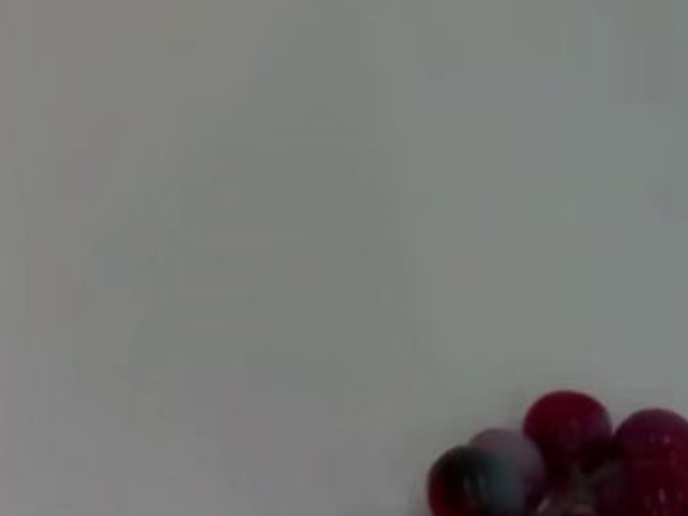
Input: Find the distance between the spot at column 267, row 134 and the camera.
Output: That's 0.313 meters.
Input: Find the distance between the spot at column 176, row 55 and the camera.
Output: That's 0.328 meters.
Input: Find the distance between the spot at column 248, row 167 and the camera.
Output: That's 0.306 meters.
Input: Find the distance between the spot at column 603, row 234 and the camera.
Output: That's 0.299 meters.
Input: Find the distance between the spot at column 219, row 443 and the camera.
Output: That's 0.258 meters.
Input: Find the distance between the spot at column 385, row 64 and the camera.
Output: That's 0.330 meters.
